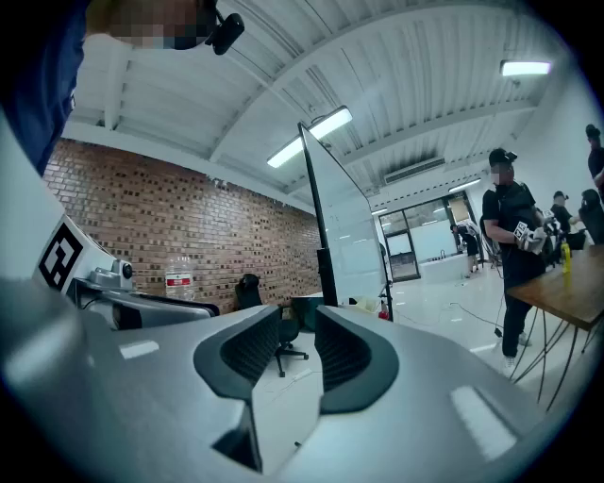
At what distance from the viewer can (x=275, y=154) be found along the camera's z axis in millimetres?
1344

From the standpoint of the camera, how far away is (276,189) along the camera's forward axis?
2.353 m

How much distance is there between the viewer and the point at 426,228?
299.6 centimetres

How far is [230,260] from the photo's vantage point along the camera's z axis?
1414mm

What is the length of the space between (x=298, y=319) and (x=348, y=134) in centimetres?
251.0

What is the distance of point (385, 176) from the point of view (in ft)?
7.368

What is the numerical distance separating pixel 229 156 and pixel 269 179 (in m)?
0.744

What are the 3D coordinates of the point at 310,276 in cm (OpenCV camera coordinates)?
(12.2, 66.6, 242.7)

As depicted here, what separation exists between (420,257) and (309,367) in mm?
3692

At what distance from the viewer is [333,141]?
1661mm

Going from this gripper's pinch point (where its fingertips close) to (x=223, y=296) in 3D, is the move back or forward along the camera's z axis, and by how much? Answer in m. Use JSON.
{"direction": "forward", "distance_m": 1.137}

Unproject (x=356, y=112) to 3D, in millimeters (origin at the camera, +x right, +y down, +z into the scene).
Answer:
(599, -1419, 1235)

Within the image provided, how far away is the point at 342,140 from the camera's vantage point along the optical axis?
5.360ft

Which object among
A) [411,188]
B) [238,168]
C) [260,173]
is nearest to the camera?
[238,168]

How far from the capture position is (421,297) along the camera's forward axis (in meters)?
2.077

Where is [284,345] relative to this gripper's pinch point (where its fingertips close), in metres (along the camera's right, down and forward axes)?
(-0.177, 1.013, 1.109)

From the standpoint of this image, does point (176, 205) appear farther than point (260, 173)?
No

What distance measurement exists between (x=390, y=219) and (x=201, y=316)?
432.5cm

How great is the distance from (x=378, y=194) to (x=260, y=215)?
2.736 metres

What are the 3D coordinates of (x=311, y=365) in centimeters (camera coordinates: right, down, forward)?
(7.9, 112.5, 101.3)

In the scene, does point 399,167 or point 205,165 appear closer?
point 205,165

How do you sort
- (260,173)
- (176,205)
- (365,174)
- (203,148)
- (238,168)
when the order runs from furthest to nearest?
1. (365,174)
2. (260,173)
3. (238,168)
4. (203,148)
5. (176,205)

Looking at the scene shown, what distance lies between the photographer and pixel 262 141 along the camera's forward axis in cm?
150.4

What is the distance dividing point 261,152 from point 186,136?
3.100ft

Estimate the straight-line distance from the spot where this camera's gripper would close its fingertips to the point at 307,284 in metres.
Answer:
2.327

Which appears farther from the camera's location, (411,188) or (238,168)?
(411,188)

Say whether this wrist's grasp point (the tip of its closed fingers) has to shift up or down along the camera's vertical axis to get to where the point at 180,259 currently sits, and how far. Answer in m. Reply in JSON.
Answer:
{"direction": "down", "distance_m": 0.127}
